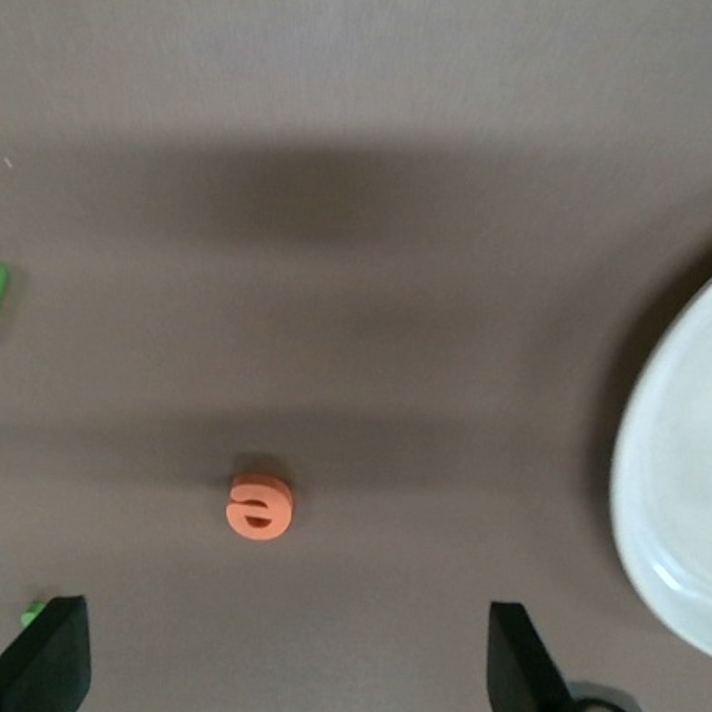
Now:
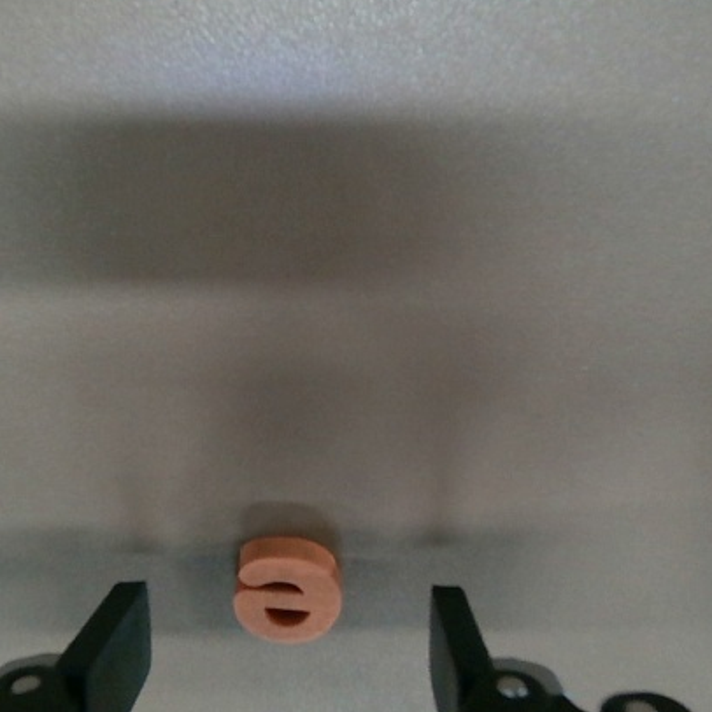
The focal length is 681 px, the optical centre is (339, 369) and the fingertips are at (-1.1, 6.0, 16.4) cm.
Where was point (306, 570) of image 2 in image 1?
[271, 493]
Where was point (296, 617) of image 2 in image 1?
[263, 523]
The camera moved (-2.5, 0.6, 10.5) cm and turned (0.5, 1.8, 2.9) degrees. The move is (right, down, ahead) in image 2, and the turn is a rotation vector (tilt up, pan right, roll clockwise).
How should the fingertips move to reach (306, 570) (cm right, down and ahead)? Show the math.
In image 1: (271, 493)
Lens distortion: small
Without the rotation = (271, 493) rotated by (-0.5, -1.8, -2.9) degrees = (256, 503)
Parallax in y = 503 − 570 = -67 px
Pixels from centre = 503 − 369 = 134 px
Depth = (focal length × move down − pixels from centre × move ahead) ÷ parallax = (681 × 0.6 − 134 × 10.5) ÷ (-67) = (408.6 − 1407) ÷ (-67) = -998.4 ÷ (-67) = 14.9 cm
Right of the camera = (x − centre x) × depth ÷ focal length = (306 − 339) × 14.9 ÷ 681 = -0.7 cm
Down from the camera = (y − centre y) × depth ÷ focal length = (570 − 369) × 14.9 ÷ 681 = 4.4 cm
From the fingertips = (right, down, depth) − fingertips = (-0.7, 4.4, 14.9) − (-1.1, 6.0, 16.4) = (0.4, -1.6, -1.5) cm
Between the fingers? maybe
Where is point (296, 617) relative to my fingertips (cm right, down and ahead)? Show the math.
In image 1: (263, 523)
Lens distortion: small
Without the rotation = (263, 523) rotated by (-0.5, -1.8, -2.9) degrees = (249, 534)
Parallax in y = 534 − 617 = -83 px
Pixels from centre = 534 − 369 = 165 px
Depth = (focal length × move down − pixels from centre × move ahead) ÷ parallax = (681 × 0.6 − 165 × 10.5) ÷ (-83) = (408.6 − 1732.5) ÷ (-83) = -1323.9 ÷ (-83) = 16.0 cm
Right of the camera = (x − centre x) × depth ÷ focal length = (296 − 339) × 16.0 ÷ 681 = -1.0 cm
Down from the camera = (y − centre y) × depth ÷ focal length = (617 − 369) × 16.0 ÷ 681 = 5.8 cm
From the fingertips = (right, down, depth) − fingertips = (-1.0, 5.8, 16.0) − (-1.1, 6.0, 16.4) = (0.1, -0.2, -0.4) cm
Between the fingers? yes
